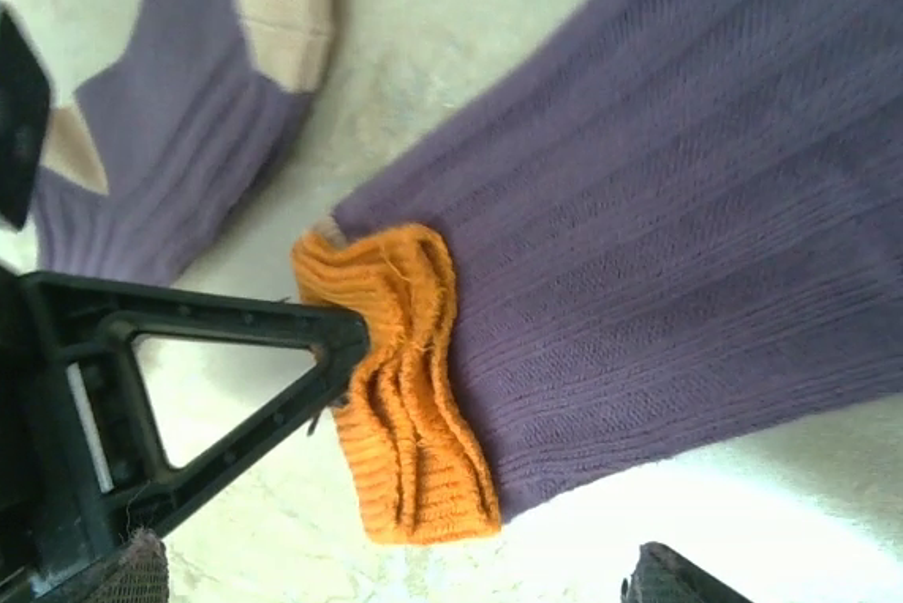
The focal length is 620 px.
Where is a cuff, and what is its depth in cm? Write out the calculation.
Pixel: (399, 401)
Endpoints: (368, 235), (425, 545)
Size in pixels = sqrt((425 - 368)^2 + (545 - 235)^2) = 315 px
Real size: about 7.8 cm
Depth = focal length * real size / size in pixels = 620 * 7.8 / 315 = 15.4 cm
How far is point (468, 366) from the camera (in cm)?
15.4
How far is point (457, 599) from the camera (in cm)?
17.5
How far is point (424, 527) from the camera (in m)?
0.155
